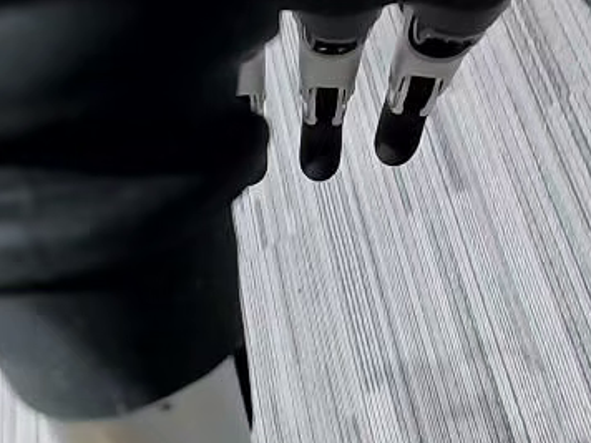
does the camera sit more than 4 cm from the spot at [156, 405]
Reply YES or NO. YES
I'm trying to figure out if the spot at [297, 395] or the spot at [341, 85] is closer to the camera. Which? the spot at [341, 85]
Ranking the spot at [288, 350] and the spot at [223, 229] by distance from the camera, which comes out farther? the spot at [288, 350]
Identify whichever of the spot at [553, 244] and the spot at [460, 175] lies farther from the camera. the spot at [460, 175]
